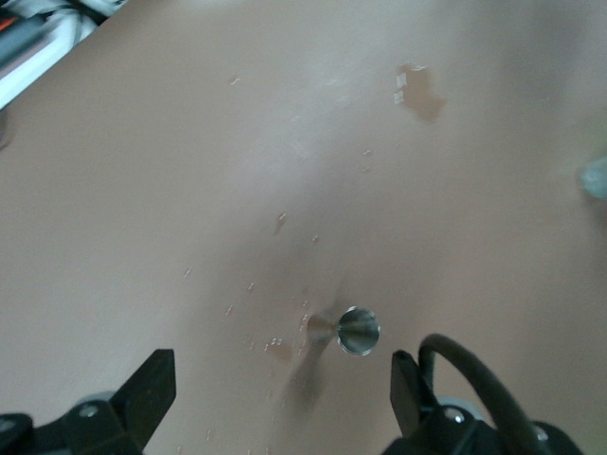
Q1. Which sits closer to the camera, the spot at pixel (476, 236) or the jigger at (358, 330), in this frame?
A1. The jigger at (358, 330).

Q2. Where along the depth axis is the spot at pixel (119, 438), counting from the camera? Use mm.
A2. 86 mm.

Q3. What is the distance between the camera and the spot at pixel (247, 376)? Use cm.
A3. 44.5 cm.

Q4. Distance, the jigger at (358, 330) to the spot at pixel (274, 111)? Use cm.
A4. 33.5 cm.

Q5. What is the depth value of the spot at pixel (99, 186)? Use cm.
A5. 44.4 cm.

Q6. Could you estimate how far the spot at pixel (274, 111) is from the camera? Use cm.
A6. 53.8 cm.

